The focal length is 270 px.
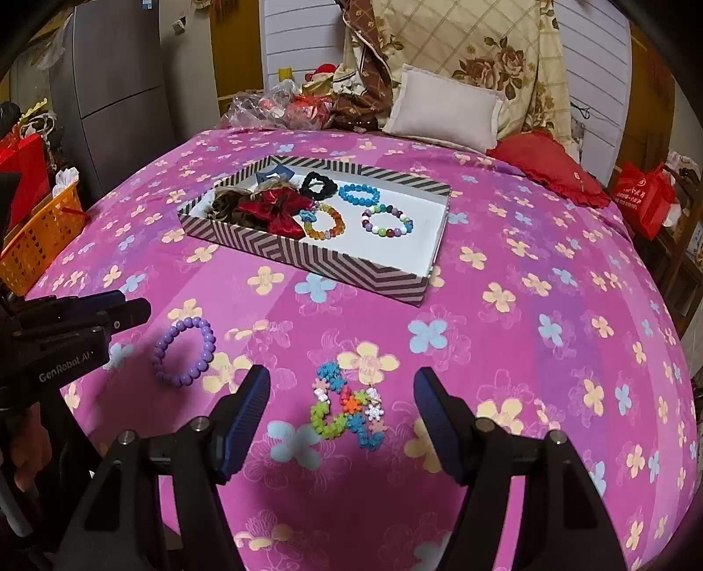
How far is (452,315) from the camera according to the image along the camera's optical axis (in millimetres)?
237

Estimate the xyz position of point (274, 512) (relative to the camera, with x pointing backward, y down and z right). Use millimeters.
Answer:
(-130, 136, -41)

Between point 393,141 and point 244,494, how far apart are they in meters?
0.761

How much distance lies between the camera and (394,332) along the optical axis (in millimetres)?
226

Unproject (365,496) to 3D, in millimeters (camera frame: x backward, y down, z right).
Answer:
(-138, 125, 17)

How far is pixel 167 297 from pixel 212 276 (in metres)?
0.059

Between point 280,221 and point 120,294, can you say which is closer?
point 120,294

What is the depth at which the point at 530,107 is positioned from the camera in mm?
613

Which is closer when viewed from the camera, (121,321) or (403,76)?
(121,321)

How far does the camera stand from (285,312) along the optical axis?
0.793ft

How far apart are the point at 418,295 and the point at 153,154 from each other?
1.569 meters

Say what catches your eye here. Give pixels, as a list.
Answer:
- multicoloured flower bracelet [349,411]

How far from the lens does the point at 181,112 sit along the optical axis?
4.061 feet

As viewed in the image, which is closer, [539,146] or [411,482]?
[411,482]

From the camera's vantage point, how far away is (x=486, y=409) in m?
0.174

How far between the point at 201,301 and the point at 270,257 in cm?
9.0

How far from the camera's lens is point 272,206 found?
31.1 centimetres

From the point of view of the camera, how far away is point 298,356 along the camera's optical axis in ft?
0.693
